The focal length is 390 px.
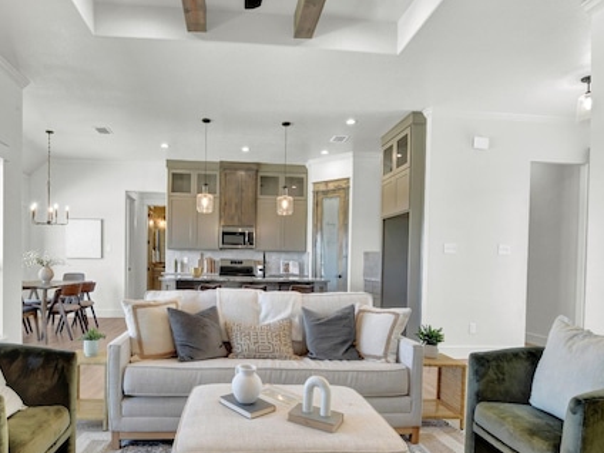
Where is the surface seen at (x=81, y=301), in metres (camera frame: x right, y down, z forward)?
(-3.19, 1.08, 5.26)

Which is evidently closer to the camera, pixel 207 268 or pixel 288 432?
pixel 288 432

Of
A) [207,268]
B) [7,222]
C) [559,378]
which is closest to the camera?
[559,378]

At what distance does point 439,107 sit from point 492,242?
1.68 metres

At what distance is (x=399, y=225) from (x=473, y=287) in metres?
1.38

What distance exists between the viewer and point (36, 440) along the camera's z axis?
1395 millimetres

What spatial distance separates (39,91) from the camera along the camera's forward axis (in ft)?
13.5

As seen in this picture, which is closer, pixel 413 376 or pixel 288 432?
pixel 288 432

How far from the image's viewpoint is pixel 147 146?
6.19 metres

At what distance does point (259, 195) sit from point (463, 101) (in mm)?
3617

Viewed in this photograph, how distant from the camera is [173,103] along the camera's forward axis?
4523mm

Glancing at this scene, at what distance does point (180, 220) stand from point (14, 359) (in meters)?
5.29

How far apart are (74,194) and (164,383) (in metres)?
5.93

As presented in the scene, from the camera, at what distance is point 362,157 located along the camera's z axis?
689 centimetres

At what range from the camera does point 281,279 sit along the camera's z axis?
5849mm

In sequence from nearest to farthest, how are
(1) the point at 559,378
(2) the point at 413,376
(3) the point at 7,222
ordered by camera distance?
(1) the point at 559,378 < (2) the point at 413,376 < (3) the point at 7,222

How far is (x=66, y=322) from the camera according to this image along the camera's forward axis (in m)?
4.81

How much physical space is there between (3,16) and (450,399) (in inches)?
169

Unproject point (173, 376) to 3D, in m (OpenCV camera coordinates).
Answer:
(-0.77, 0.89, 2.18)

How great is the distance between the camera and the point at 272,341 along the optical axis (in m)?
2.62

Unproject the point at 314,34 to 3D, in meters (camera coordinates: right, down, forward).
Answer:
(0.07, -1.53, 3.43)

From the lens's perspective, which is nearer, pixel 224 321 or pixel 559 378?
pixel 559 378

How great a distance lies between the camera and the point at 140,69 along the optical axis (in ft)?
12.1
